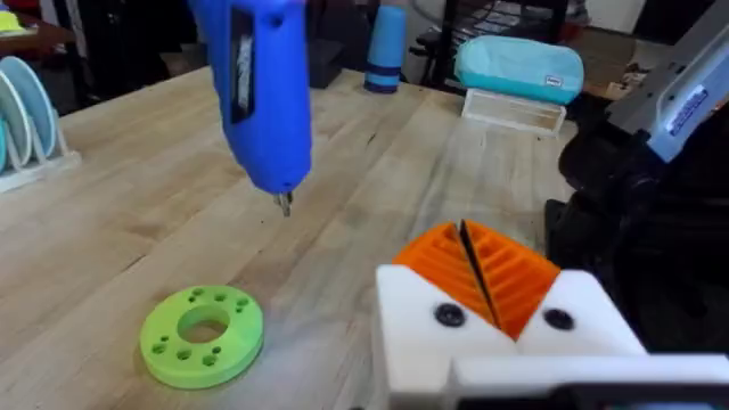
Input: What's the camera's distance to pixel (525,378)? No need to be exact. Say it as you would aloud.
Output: Ten centimetres.
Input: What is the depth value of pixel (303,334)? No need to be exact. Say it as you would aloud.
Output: Thirty-five centimetres.
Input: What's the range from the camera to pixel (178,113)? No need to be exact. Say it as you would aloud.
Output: Sixty-eight centimetres.
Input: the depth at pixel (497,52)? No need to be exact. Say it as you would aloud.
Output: Seventy-nine centimetres.
